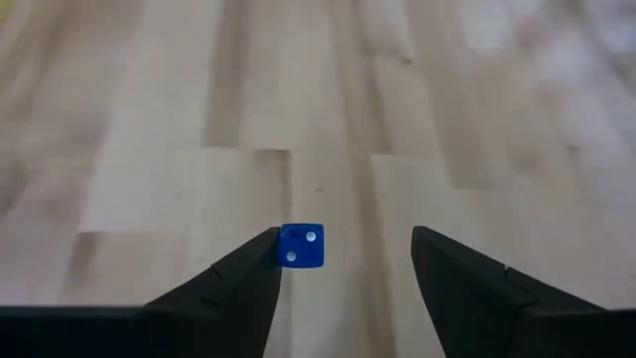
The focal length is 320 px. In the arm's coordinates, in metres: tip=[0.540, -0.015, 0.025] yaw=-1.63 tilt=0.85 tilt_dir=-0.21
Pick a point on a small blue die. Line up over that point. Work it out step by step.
Small blue die: pixel (301, 247)
Where the gripper would land: (330, 265)
Offset right in the picture ≈ -0.017 m
Offset up in the picture ≈ -0.006 m (measured in the arm's xy plane; from this camera angle, the point appears above the landing spot)
Picture right, in the arm's axes = (cos(yaw), sin(yaw)) = (cos(-1.63), sin(-1.63)) = (-0.059, -0.998)
Picture up, in the arm's axes = (-sin(yaw), cos(yaw)) = (0.998, -0.059)
Move = offset right × picture right + offset up × picture up = -0.017 × (-0.059, -0.998) + (-0.006) × (0.998, -0.059) = (-0.005, 0.017) m
Goal = tip + move = (0.540, -0.015) + (-0.005, 0.017) = (0.535, 0.002) m
Distance to move = √((-0.005)² + 0.017²) = 0.018 m
Lined up to begin with (within 0.02 m)? 0.018 < 0.02, so yes
